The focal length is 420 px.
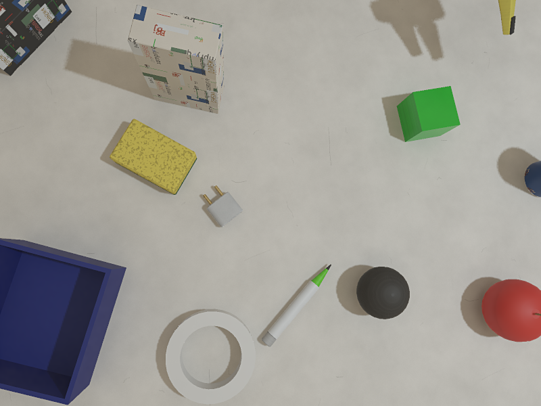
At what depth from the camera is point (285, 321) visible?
548mm

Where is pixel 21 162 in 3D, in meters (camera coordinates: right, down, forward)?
(-0.326, -0.053, 0.553)

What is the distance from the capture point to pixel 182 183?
56.8 centimetres

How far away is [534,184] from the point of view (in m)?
0.600

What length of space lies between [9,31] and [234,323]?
449 millimetres

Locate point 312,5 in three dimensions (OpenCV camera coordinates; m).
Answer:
(0.061, -0.289, 0.622)

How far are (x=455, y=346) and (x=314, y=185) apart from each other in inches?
11.56

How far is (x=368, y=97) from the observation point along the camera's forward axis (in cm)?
61.4

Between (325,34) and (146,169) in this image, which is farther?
(325,34)

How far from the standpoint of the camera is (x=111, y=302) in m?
0.525

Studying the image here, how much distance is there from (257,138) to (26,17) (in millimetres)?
322

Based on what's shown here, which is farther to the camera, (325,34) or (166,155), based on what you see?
(325,34)

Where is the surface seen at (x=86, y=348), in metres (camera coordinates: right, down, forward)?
(-0.203, 0.160, 0.466)

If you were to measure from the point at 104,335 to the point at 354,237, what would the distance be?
351 millimetres

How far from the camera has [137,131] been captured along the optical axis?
1.782ft

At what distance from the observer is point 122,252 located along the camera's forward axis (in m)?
0.553

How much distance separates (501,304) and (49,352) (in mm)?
570

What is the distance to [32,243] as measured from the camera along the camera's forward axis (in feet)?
1.746

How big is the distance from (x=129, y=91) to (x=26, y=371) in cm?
37.4

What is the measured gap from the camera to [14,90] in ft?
1.849
